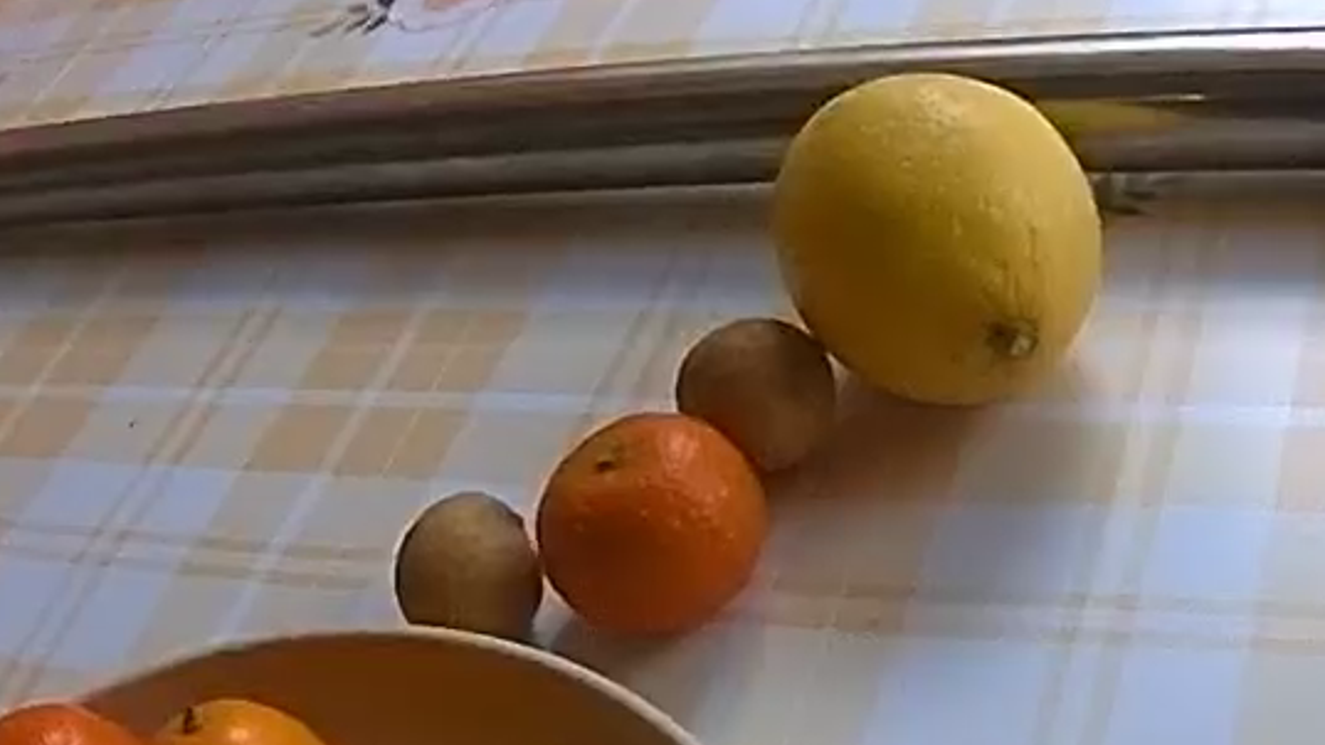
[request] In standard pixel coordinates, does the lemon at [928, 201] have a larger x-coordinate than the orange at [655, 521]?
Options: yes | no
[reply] yes
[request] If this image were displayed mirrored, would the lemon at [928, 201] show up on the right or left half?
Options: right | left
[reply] left
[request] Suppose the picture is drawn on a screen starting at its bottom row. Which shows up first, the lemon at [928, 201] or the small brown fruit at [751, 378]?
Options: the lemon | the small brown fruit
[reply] the small brown fruit
